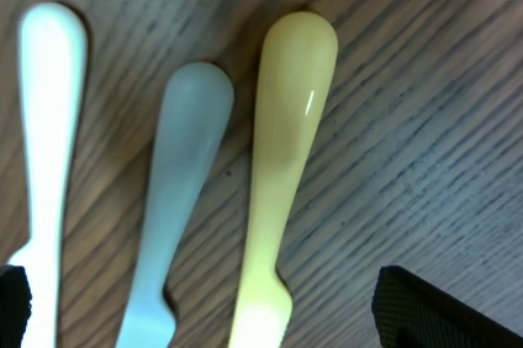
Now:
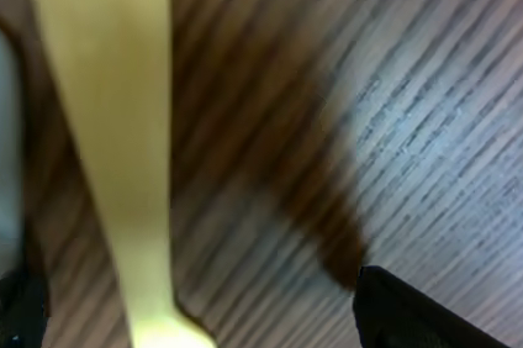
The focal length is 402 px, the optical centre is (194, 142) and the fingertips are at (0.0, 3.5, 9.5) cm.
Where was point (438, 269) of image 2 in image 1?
[454, 275]
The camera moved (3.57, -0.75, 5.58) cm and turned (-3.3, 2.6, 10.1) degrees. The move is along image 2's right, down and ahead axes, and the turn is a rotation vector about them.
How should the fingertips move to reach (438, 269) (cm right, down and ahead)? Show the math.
Match in image 1: (454, 275)
Lens distortion: small
Corrected for the turn = (454, 275) rotated by (3.3, -2.6, -10.1) degrees = (442, 203)
Shift in y = 203 - 269 = -66 px
Pixels from centre = 203 - 142 = 61 px
Depth = (focal length * move down - pixels from centre * move ahead) / shift = (402 * (-0.75) - 61 * 5.58) / (-66) = (-301.5 - 340.38) / (-66) = -641.88 / (-66) = 9.7 cm
Right of the camera = (x - centre x) * depth / focal length = (438 - 194) * 9.7 / 402 = 5.9 cm
Down from the camera = (y - centre y) * depth / focal length = (269 - 142) * 9.7 / 402 = 3.1 cm
From the fingertips = (right, down, depth) - fingertips = (5.9, 3.1, 9.7) - (0.0, 3.5, 9.5) = (5.9, -0.4, 0.2) cm
Between the fingers? no
